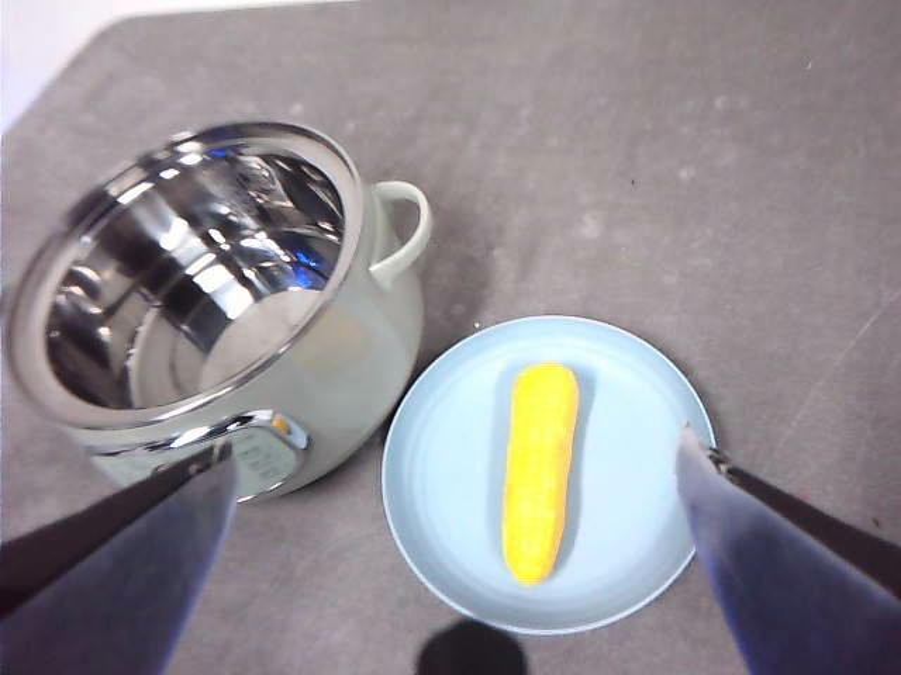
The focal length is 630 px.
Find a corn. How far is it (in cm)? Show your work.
Location: (545, 390)
Endpoints: (528, 584), (548, 363)
Size in pixels = √((548 − 528)² + (584 − 363)²) = 222 px
True size ≈ 13.1 cm
Distance = focal length × true size ÷ size in pixels = 630 × 13.1 ÷ 222 = 37.2 cm
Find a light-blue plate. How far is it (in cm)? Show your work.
Location: (627, 544)
Endpoints: (515, 631), (572, 318)
Size in pixels = √((572 − 515)² + (631 − 318)²) = 318 px
True size ≈ 19.8 cm
Distance = focal length × true size ÷ size in pixels = 630 × 19.8 ÷ 318 = 39.2 cm
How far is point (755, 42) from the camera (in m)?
0.569
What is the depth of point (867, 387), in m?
0.383
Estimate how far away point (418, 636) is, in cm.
36.8
